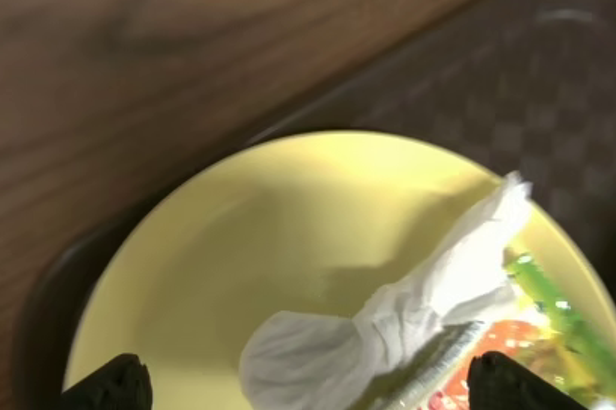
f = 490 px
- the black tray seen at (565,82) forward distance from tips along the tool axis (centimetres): 14.0
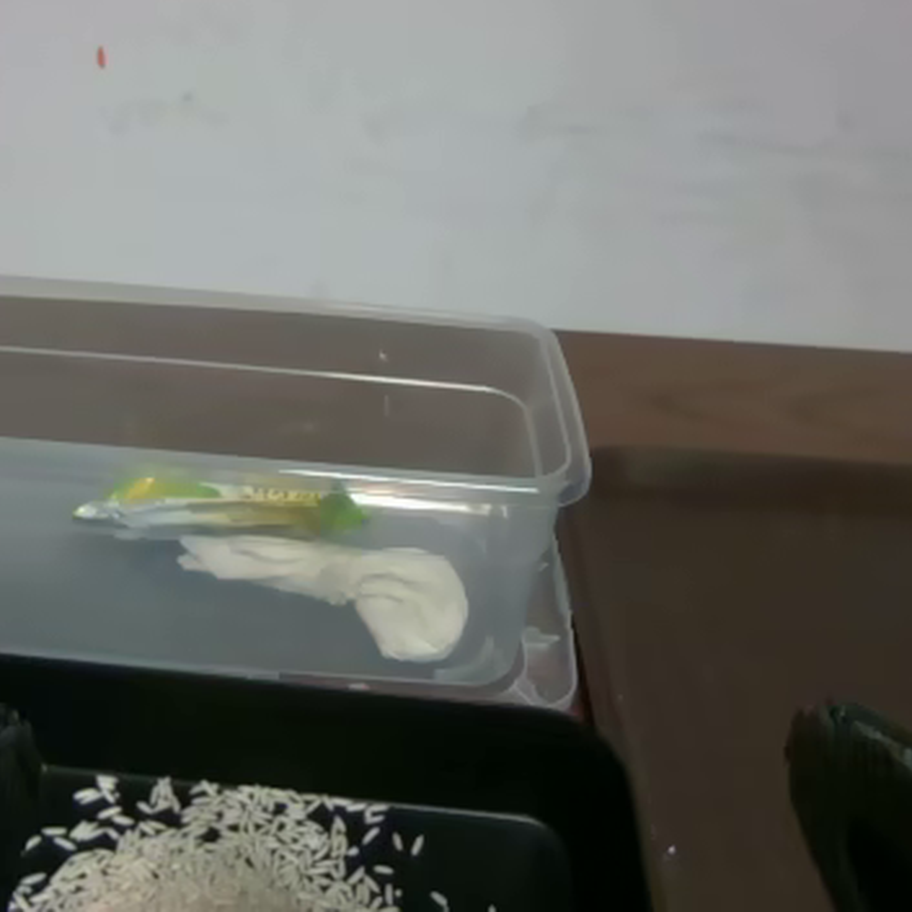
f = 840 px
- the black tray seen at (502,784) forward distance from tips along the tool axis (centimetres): 12.2
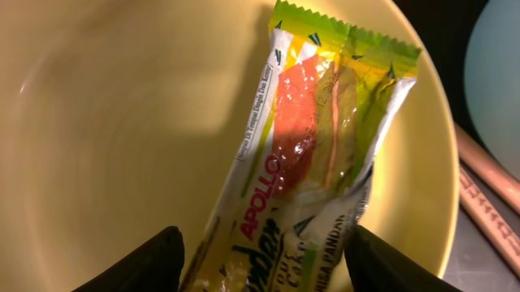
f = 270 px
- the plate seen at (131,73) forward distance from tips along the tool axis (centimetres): 4.5
